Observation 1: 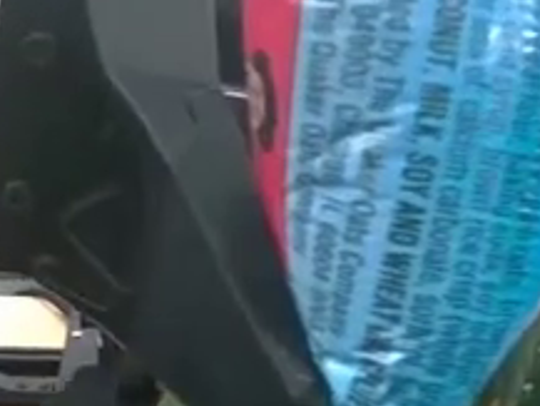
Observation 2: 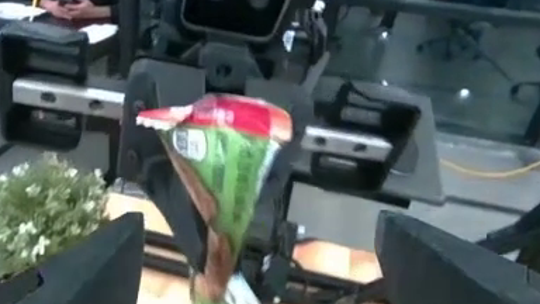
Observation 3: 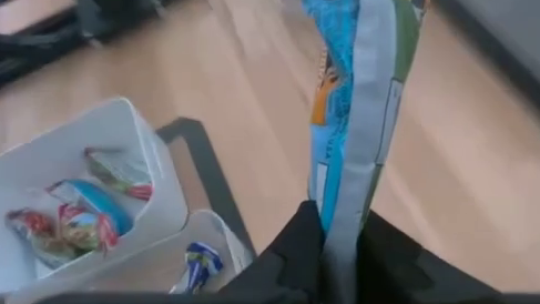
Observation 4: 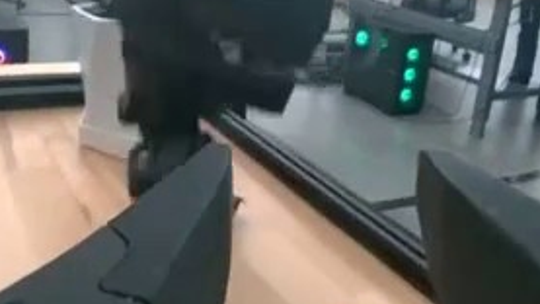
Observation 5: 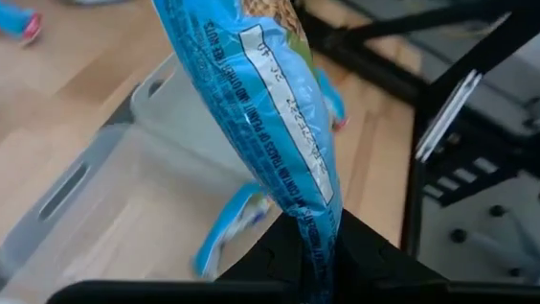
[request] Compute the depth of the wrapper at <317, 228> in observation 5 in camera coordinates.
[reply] I'd estimate 8.0 cm.
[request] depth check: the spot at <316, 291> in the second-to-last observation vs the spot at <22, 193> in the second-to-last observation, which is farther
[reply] The spot at <22, 193> in the second-to-last observation is further.
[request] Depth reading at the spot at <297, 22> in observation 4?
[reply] That's 33.0 cm.
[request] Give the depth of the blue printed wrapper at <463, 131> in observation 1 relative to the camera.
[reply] Close to 8.1 cm.
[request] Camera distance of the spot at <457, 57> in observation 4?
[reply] Somewhere near 437.6 cm.
